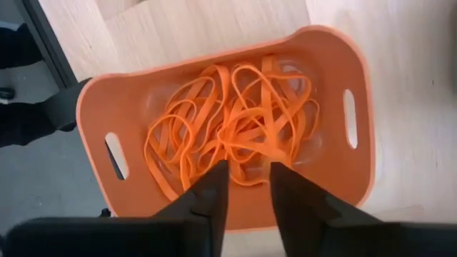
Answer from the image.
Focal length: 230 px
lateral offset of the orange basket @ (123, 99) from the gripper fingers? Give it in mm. left by 82
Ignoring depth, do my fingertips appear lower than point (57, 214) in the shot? no
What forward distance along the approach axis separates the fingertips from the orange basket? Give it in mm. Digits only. 57
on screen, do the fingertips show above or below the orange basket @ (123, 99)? below
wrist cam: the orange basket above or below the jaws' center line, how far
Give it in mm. up by 20
